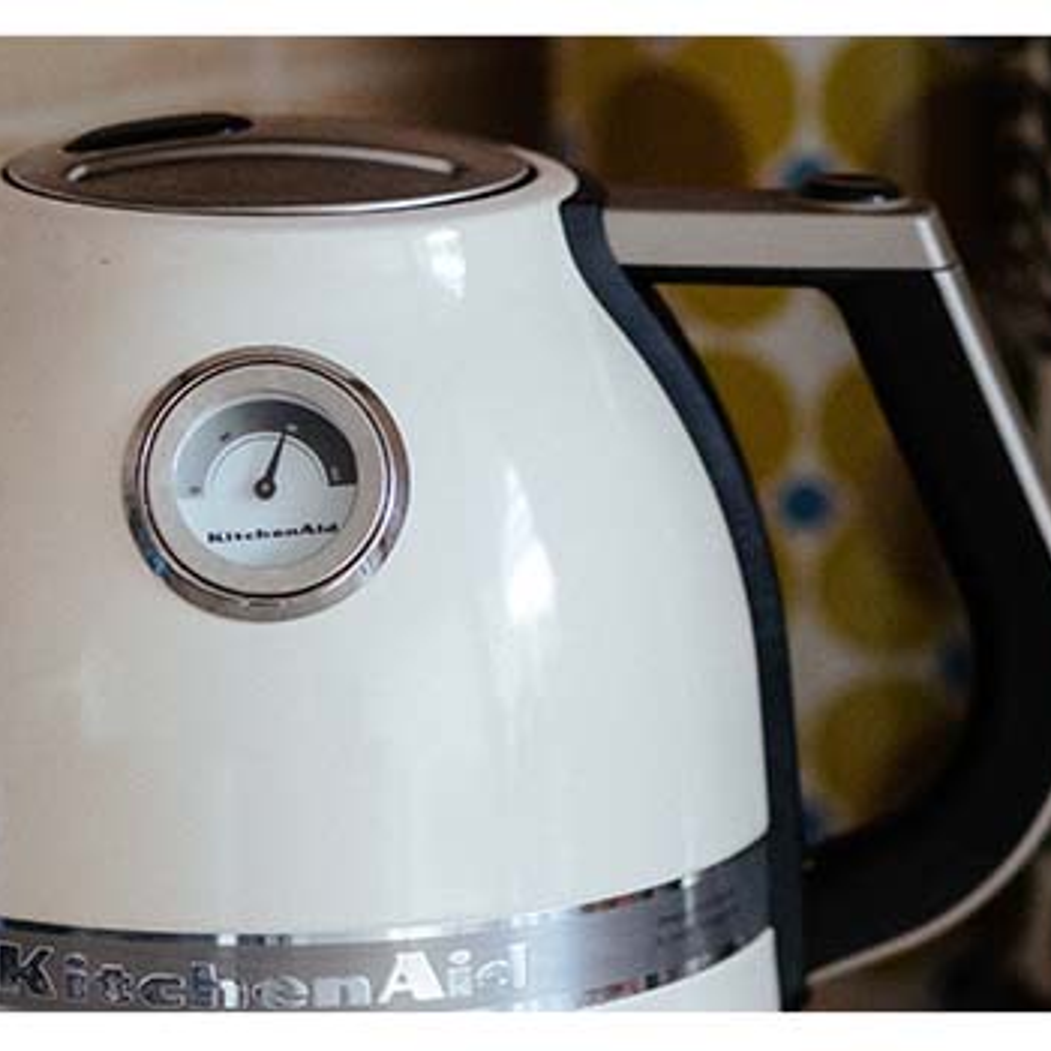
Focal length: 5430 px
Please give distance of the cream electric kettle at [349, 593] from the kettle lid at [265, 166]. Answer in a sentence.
The straight-line distance between the cream electric kettle at [349, 593] and the kettle lid at [265, 166] is 9.0 cm.
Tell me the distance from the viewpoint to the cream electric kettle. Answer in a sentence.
By my estimate, the cream electric kettle is 93.4 cm from the camera.
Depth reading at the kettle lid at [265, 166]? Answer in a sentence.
The camera is separated from the kettle lid at [265, 166] by 97.8 cm.
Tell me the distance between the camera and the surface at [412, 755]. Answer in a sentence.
The camera sees the surface at [412, 755] at a depth of 94.0 cm.
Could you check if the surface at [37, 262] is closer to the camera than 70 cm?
No
